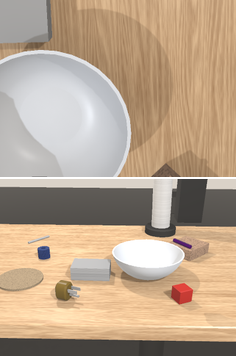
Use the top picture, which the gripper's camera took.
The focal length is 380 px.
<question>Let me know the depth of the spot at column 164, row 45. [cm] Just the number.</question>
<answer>36.0</answer>
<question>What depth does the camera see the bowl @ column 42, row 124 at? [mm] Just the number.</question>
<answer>372</answer>
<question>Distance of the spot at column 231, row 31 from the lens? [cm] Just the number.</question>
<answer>35.9</answer>
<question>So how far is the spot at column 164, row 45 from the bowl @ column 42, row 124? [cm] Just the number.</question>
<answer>14.0</answer>
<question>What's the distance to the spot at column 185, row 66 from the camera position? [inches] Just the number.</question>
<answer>14.4</answer>
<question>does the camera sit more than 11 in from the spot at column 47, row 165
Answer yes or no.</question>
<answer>yes</answer>
